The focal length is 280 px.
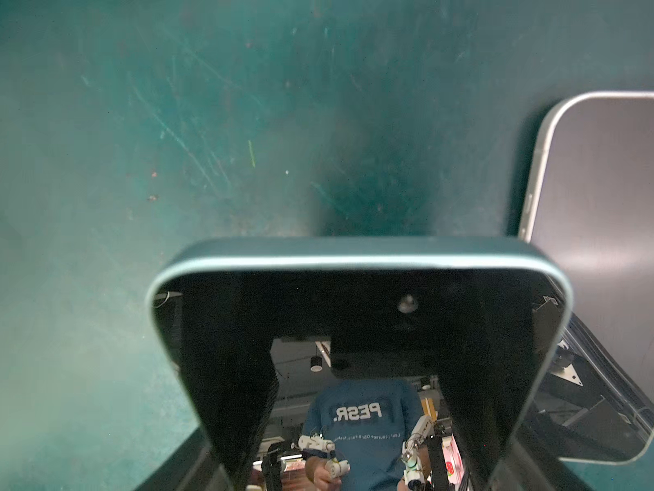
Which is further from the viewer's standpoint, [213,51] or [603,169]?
[213,51]

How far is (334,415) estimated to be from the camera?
3.34 inches

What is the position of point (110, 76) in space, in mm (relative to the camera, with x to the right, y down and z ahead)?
(-79, -59, 112)

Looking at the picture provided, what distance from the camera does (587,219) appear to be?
0.086 metres

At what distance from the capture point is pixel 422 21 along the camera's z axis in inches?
3.37

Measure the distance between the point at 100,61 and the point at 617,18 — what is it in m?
0.177

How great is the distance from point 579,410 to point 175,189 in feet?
0.638

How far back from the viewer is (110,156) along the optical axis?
122mm

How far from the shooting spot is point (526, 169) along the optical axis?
0.091 meters

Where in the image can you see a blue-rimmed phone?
(360, 293)

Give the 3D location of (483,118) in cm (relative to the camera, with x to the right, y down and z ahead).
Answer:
(5.5, -4.2, 9.0)

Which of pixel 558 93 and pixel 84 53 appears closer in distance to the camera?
pixel 558 93

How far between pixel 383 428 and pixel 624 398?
116 millimetres

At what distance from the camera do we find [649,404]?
10.3cm

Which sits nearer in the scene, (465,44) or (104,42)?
(465,44)

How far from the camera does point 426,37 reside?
86 millimetres

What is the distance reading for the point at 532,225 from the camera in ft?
0.296

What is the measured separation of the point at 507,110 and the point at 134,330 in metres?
0.185
